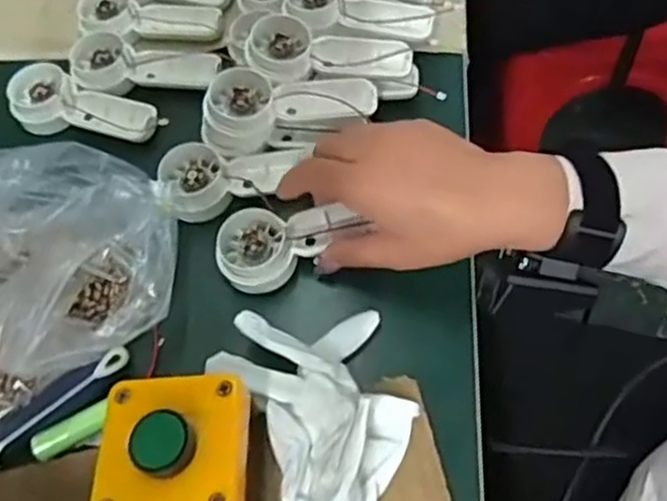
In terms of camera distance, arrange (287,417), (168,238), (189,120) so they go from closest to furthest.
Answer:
(287,417) < (168,238) < (189,120)

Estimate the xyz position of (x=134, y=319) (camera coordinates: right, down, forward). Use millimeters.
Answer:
(-116, 38, 424)

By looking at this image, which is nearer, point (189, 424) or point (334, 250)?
point (189, 424)

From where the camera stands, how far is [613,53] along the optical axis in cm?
87.3

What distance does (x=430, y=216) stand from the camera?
1.237 ft

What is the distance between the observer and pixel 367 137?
40.0 cm

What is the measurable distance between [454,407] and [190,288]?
177 mm

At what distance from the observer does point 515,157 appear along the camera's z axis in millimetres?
389

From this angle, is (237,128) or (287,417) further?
(237,128)

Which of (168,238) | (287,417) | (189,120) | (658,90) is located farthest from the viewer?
(658,90)

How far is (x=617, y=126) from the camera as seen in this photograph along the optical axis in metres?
0.937

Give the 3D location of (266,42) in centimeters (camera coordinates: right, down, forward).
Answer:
(-4.5, -14.2, 47.6)

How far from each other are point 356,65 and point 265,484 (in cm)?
27.0

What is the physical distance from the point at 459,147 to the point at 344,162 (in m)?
0.065

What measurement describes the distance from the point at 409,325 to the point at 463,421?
0.064 metres

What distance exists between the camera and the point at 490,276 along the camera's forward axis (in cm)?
40.2

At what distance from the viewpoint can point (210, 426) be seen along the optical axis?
356 millimetres

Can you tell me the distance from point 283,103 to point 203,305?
0.467ft

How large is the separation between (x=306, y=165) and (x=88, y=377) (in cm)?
17.0

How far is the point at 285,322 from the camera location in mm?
448

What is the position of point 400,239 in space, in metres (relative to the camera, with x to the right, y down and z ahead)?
(0.036, -0.007, 0.389)

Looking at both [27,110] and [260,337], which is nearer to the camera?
[260,337]

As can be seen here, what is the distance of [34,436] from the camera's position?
1.325 feet
